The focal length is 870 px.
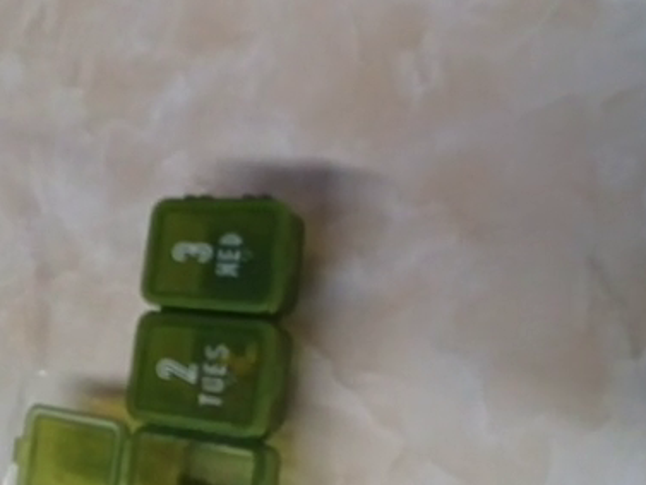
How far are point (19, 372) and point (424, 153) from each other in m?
0.15

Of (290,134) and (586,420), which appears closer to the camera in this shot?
(586,420)

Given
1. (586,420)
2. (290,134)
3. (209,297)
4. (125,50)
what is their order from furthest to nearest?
(125,50), (290,134), (209,297), (586,420)

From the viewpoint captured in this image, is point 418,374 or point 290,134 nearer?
point 418,374

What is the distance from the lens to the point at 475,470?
0.669ft

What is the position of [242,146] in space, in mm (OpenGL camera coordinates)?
(-23, 27, -248)

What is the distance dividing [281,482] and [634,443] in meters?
0.09

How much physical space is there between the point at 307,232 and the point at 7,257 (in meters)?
0.11

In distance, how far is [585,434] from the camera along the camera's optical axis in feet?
0.64

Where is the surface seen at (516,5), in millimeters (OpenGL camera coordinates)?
(50, 61, -219)

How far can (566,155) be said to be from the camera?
0.680 feet

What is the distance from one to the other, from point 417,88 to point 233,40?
62 mm

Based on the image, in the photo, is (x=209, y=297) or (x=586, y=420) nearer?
(x=586, y=420)

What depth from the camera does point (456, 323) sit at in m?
0.21

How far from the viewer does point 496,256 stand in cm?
21.1

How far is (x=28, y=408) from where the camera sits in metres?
0.27

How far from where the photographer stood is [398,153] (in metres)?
0.23

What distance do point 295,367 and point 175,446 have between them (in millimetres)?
37

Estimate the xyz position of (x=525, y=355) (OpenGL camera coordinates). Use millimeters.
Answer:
(48, -27, -204)

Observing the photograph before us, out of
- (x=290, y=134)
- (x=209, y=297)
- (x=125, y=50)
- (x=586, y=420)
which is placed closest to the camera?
(x=586, y=420)

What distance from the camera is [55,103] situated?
0.28 metres

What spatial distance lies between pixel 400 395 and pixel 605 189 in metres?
0.07

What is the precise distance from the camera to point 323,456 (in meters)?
0.22
